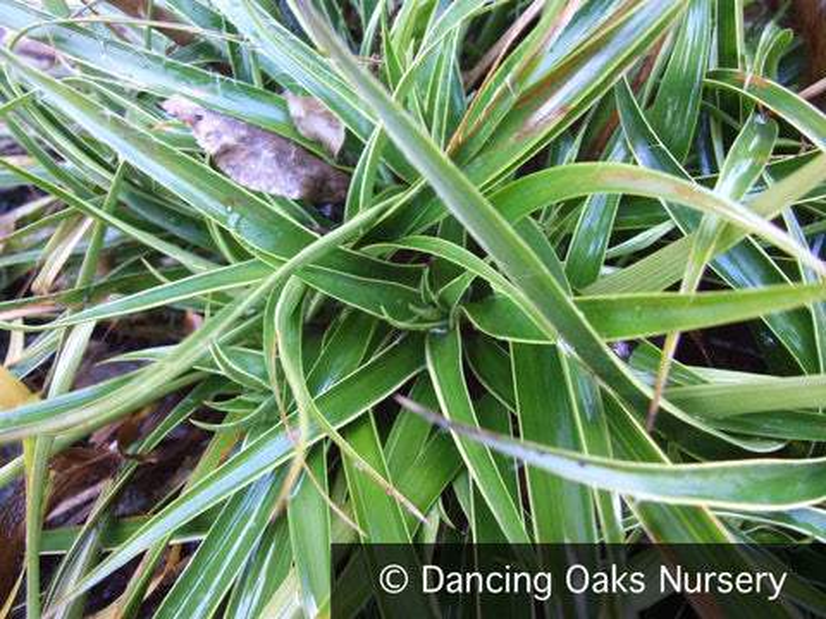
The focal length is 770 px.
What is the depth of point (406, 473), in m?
0.196
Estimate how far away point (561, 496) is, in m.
0.168
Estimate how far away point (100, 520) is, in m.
0.219
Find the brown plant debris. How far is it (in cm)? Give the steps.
Position in the image: (260, 155)
Opposite edges: (160, 105), (345, 198)
Size in the image = √((345 - 160)² + (198 - 105)²) = 207 px
Physical size ≈ 6.0 cm
Distance from the camera = focal length · physical size / size in the image = 770 · 6.0 / 207 = 22.3 cm
